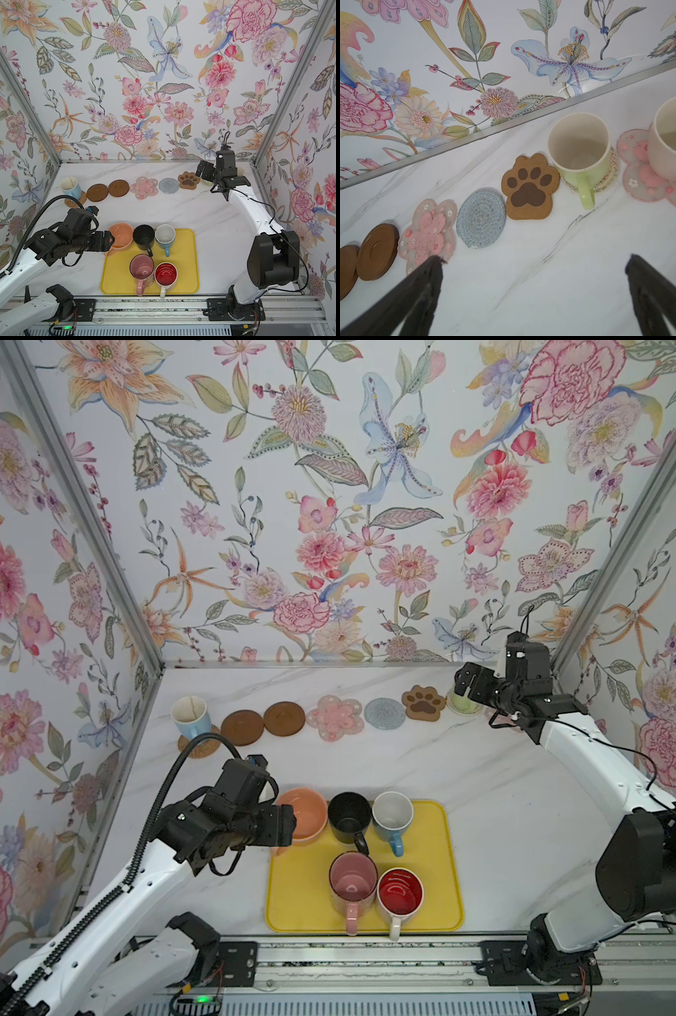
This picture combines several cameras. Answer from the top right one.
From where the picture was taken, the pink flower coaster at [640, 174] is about twelve inches away.
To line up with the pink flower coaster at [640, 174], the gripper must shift right.
